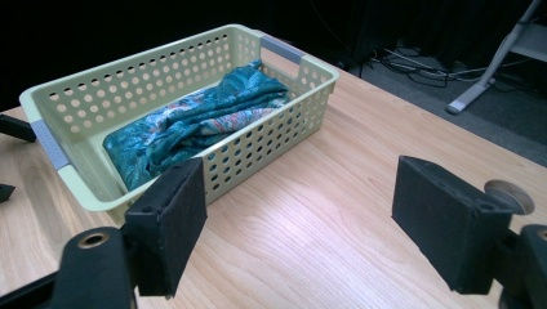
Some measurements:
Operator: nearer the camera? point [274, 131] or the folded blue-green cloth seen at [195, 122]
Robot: The folded blue-green cloth seen at [195, 122]
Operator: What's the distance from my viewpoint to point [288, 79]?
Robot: 15.7 inches
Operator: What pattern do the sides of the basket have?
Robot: The sides are covered in rows of small holes.
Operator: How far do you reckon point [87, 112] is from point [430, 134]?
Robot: 17.9 inches
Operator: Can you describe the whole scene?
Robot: A pale green basket holding a crumpled blue-green cloth sits on a light wood-grain table. Black gripper parts reach in from the lower left and right edges. Behind the table, there are cables on a dark floor and a grey stand or leg at the upper right.
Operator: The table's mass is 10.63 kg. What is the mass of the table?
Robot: 10.63 kg
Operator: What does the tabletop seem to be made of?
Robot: It seems to be made of light wood or a wood-look laminate.
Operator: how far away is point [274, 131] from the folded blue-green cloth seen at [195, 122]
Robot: 3.4 inches
